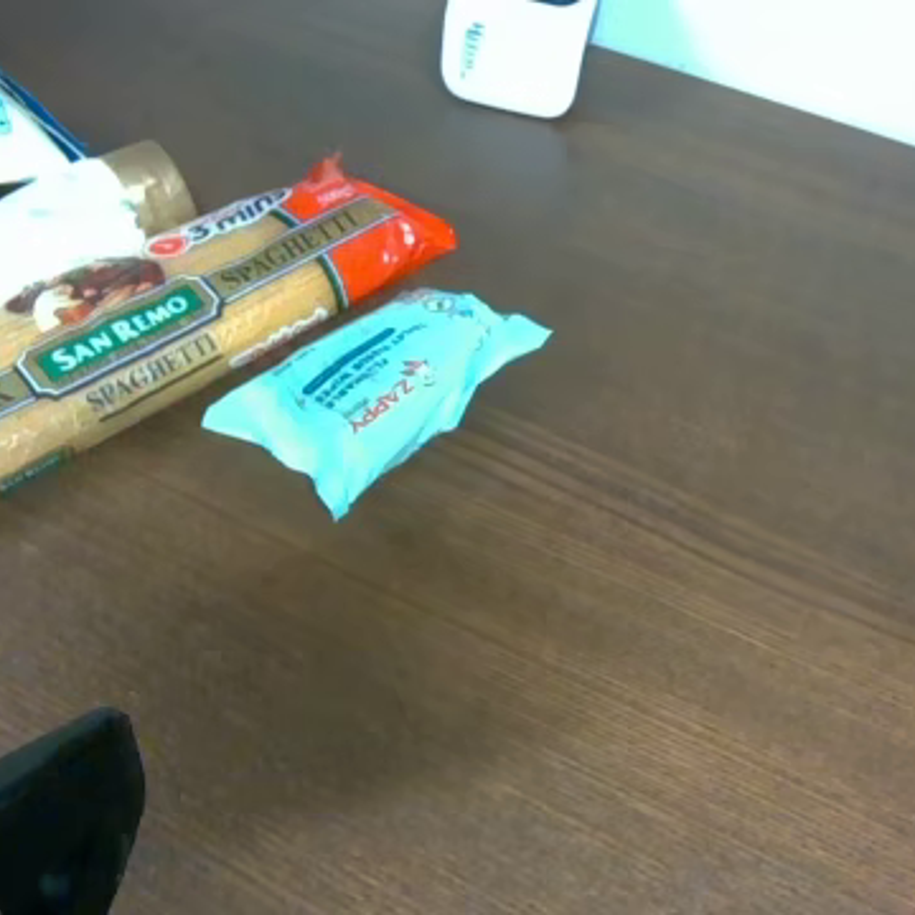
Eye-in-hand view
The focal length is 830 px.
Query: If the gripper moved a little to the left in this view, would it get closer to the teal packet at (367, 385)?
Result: yes
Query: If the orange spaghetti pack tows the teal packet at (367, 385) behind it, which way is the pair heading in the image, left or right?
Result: left
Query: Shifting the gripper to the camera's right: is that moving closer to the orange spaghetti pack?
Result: no
